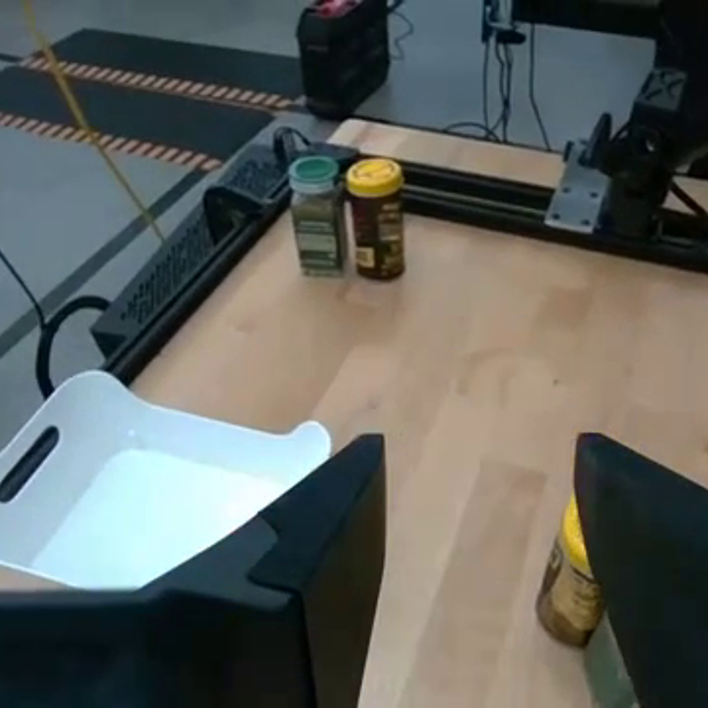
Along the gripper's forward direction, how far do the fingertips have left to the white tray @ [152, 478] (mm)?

about 310mm

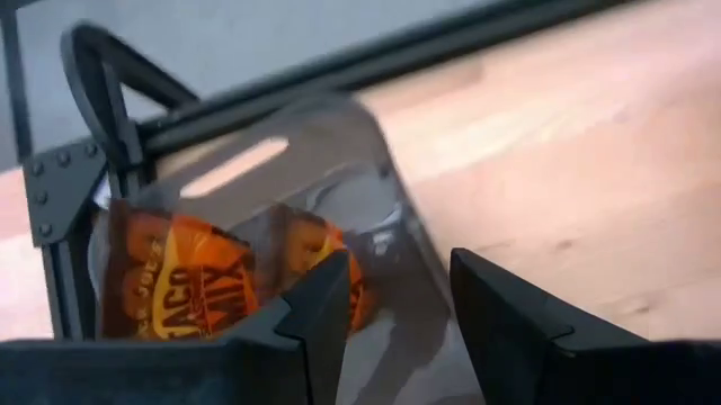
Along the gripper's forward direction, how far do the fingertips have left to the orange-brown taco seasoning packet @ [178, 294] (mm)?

about 27mm

